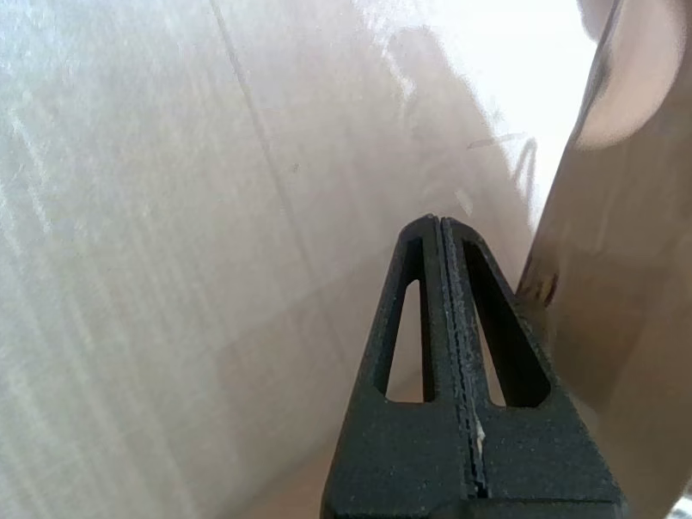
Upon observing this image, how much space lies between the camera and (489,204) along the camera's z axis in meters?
0.44

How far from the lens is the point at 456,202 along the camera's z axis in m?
0.42

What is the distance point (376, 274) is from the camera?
0.38 m

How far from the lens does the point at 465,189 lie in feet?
1.42

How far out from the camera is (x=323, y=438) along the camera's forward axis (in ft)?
1.10

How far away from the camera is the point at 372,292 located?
378 millimetres

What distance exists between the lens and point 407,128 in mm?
415
